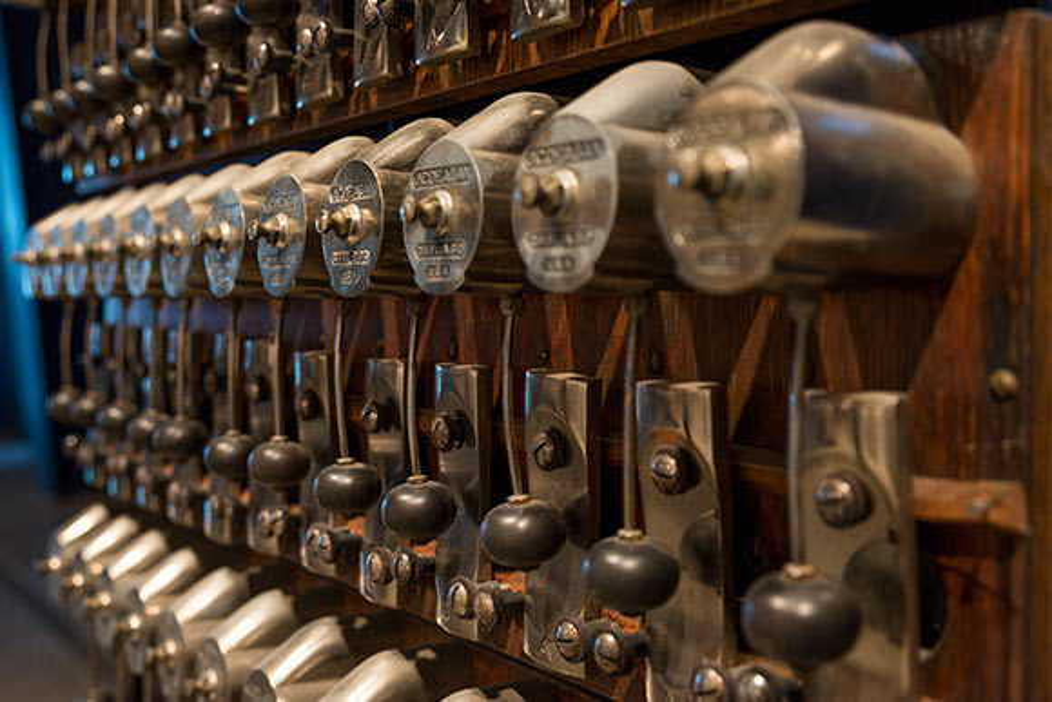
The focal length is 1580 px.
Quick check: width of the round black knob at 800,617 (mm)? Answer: About 25 millimeters, judging by the image.
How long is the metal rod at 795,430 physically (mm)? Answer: I'd say 58 millimeters.
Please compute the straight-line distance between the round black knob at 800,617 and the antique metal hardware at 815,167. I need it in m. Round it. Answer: Looks like 0.09 meters.
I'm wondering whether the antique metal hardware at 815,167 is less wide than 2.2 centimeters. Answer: No
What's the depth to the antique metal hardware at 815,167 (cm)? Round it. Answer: Around 31 centimeters.
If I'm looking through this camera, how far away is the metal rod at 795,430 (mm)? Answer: The metal rod at 795,430 sits about 346 millimeters away.
